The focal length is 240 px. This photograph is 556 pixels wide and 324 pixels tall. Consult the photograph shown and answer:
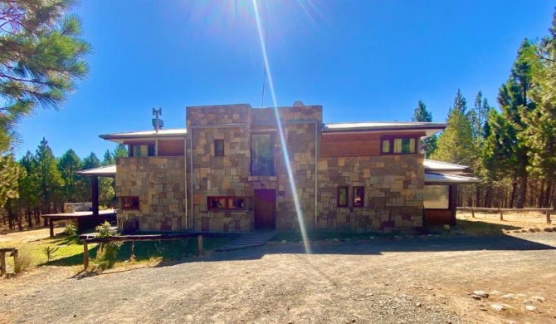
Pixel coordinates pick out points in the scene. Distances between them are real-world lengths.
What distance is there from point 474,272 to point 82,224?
70.2ft

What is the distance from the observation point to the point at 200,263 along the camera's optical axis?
862 centimetres

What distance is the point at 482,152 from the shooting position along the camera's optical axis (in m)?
25.9

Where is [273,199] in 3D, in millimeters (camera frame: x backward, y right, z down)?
(-13969, -266, 2197)

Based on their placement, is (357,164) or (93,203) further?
(93,203)

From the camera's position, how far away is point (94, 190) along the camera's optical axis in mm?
16297

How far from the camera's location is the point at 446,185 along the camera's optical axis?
13.6 meters

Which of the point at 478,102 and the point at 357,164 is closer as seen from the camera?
the point at 357,164

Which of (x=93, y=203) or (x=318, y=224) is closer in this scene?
(x=318, y=224)

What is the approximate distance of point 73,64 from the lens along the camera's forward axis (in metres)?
4.82

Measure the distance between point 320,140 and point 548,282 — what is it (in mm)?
9608

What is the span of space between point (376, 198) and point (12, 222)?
140 feet

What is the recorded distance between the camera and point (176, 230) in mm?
13969

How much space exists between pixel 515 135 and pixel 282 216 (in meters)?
24.4

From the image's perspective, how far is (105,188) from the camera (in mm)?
33219

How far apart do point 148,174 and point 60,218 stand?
25.1 feet

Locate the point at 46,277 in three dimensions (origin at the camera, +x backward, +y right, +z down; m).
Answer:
(-8.13, -7.83, 3.89)

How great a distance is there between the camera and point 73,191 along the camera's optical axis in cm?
3206

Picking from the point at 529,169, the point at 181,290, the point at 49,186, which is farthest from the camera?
the point at 49,186

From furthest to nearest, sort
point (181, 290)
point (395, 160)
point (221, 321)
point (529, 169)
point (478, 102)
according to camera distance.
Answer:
point (478, 102)
point (529, 169)
point (395, 160)
point (181, 290)
point (221, 321)

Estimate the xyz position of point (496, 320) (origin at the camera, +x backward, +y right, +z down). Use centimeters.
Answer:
(-431, 393, 284)

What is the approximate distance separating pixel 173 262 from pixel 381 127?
37.8ft

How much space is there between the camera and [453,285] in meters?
5.94
